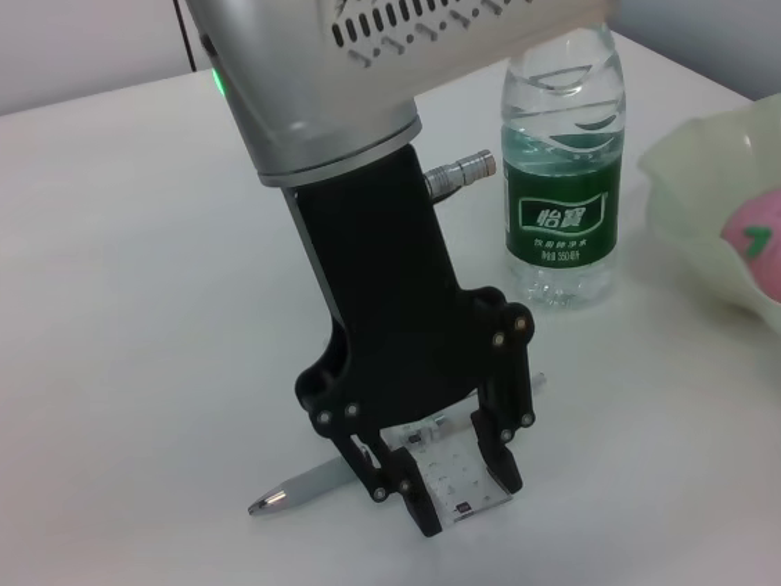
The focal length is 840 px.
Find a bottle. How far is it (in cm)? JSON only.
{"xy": [564, 87], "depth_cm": 38.8}
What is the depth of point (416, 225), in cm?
24.5
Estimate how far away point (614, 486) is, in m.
0.35
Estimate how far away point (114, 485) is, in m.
0.38
